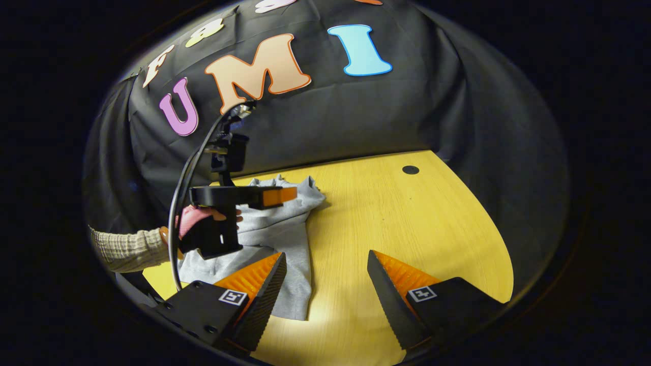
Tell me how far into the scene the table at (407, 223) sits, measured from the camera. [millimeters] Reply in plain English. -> About 314 mm.
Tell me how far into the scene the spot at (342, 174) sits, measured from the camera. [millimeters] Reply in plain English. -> About 540 mm.
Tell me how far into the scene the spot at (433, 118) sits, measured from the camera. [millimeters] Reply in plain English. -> About 501 mm.
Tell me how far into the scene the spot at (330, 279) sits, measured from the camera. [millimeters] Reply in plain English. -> About 248 mm.
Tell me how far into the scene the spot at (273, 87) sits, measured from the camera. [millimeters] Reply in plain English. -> About 472 mm.
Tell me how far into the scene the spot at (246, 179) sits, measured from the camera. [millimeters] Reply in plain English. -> About 699 mm.
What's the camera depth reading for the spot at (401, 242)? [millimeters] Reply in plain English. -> Somewhere near 278 mm.
